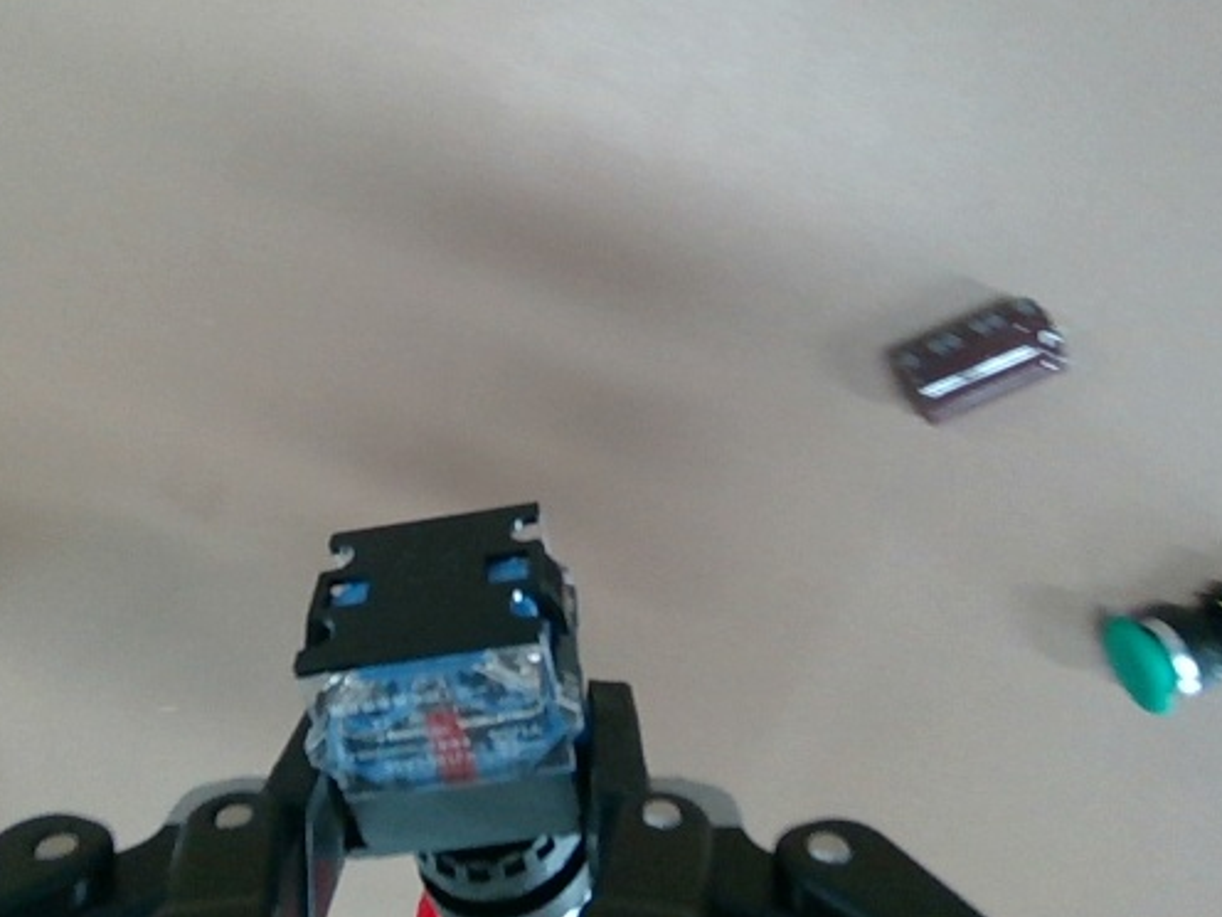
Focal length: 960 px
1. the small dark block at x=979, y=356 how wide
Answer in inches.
1.3
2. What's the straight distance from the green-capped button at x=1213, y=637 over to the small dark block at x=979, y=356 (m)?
0.150
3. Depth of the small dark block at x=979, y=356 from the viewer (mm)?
339
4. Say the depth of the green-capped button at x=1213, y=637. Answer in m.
0.363
